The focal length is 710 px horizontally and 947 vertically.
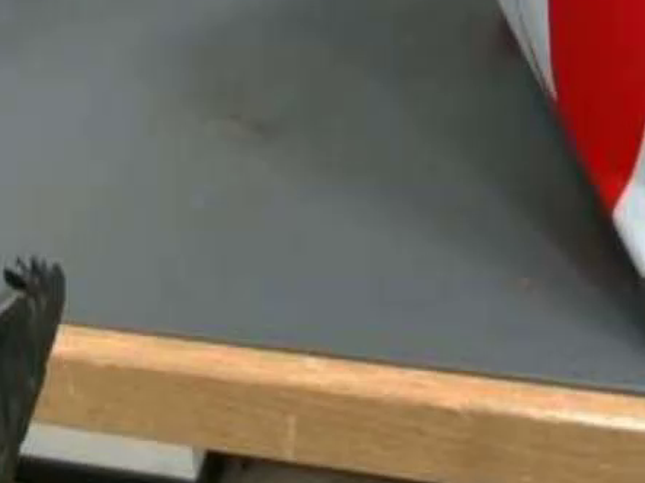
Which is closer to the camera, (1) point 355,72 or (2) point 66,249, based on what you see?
(2) point 66,249

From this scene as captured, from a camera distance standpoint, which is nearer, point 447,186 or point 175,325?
point 175,325

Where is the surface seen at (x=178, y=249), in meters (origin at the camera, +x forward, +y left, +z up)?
(0.275, 0.056, -0.003)

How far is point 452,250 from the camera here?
0.267 m

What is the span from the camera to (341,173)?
319mm

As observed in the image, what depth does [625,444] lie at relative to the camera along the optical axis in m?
0.191

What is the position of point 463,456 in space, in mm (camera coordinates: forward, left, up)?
(205, -41, -47)

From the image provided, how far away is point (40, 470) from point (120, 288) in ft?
3.722

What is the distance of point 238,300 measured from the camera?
245 millimetres

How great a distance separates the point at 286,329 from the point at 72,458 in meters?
1.140

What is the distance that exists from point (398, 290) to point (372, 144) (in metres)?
0.102

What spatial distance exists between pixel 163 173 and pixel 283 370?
13.6cm

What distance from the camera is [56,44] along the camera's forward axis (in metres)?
0.460

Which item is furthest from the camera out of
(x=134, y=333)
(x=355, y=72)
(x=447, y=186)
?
(x=355, y=72)

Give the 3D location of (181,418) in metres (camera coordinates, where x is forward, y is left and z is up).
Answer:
(0.222, 0.045, -0.042)

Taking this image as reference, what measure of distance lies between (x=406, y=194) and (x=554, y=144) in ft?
0.261

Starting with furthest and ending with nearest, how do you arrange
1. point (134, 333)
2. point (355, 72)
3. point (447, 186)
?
point (355, 72) → point (447, 186) → point (134, 333)

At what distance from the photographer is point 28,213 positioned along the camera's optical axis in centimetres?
30.0

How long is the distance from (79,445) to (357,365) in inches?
45.10

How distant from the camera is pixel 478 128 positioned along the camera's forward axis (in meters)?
0.348

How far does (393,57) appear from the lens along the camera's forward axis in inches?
16.70

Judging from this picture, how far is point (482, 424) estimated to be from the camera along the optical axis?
201mm

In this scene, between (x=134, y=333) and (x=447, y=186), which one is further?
(x=447, y=186)
